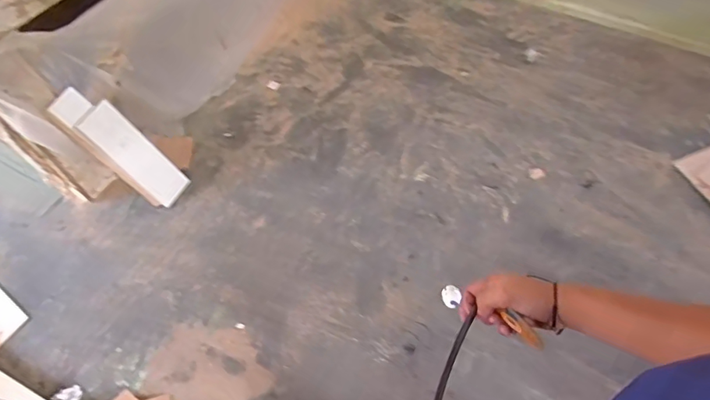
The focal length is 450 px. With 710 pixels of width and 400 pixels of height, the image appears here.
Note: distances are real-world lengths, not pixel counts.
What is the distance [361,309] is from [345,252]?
229mm

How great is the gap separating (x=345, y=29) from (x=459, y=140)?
0.811 metres

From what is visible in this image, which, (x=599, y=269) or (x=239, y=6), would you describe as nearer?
(x=599, y=269)

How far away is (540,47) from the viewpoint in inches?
81.10

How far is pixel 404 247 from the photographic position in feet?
5.105

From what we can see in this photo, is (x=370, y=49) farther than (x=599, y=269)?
Yes

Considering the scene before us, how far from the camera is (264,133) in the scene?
1.864 metres

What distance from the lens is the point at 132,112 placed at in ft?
5.300

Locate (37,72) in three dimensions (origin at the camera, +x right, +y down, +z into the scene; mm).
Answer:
(-934, -376, 1283)

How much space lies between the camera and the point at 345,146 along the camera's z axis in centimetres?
179.0

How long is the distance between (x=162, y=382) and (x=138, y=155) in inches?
29.90

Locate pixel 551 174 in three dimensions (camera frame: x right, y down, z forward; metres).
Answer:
(0.733, -0.098, 1.735)

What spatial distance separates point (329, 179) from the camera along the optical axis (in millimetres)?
1666

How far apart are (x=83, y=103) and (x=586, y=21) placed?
209.9 centimetres

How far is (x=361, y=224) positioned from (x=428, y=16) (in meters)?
1.147

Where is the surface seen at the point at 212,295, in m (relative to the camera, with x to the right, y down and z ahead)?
(-0.458, 0.306, 1.435)

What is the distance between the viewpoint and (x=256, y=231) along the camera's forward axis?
5.109ft

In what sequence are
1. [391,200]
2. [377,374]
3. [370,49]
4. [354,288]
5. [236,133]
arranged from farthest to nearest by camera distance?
[370,49], [236,133], [391,200], [354,288], [377,374]

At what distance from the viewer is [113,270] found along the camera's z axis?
151.5 cm

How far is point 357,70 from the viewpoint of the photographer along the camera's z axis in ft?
6.589

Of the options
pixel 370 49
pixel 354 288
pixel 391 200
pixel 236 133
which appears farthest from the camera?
pixel 370 49

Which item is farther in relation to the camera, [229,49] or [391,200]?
[229,49]

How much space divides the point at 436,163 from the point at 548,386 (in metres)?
0.828
